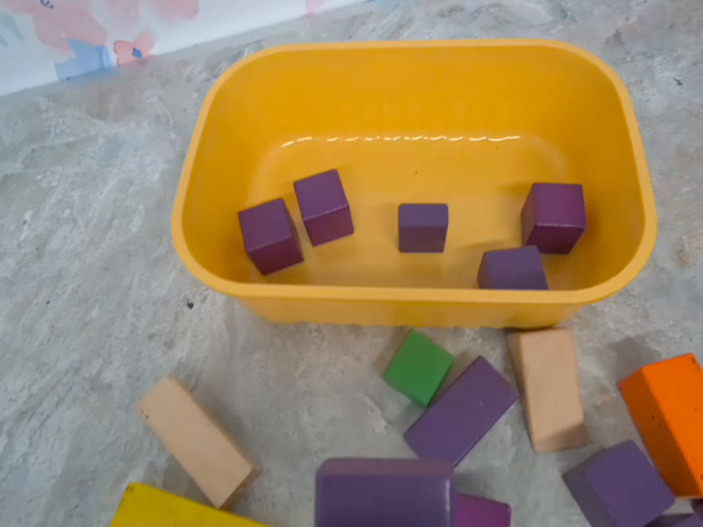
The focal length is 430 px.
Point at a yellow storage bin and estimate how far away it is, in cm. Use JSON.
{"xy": [415, 308], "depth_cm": 21.8}
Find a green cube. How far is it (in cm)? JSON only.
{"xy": [417, 368], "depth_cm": 23.6}
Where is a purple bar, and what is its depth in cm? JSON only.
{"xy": [382, 513], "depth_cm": 8.4}
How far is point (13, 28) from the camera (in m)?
0.351
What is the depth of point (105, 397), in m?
0.256
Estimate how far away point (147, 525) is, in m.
0.214
